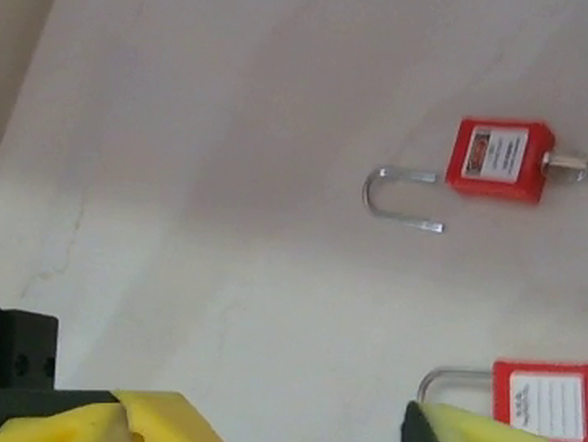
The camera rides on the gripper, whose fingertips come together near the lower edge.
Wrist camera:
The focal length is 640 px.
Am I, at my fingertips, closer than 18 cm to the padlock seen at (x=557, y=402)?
nope
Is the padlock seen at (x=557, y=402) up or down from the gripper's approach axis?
down
